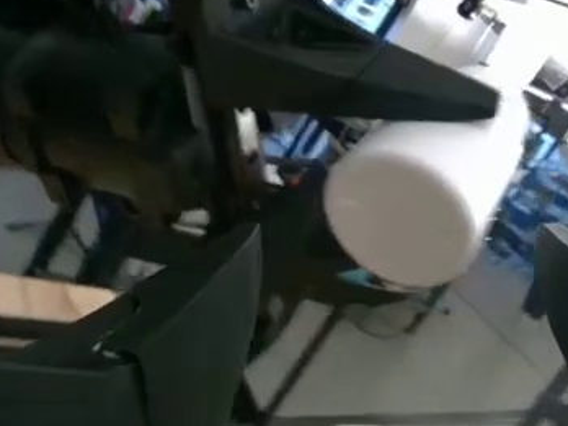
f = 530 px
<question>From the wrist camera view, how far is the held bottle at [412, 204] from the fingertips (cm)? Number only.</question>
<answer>1.8</answer>
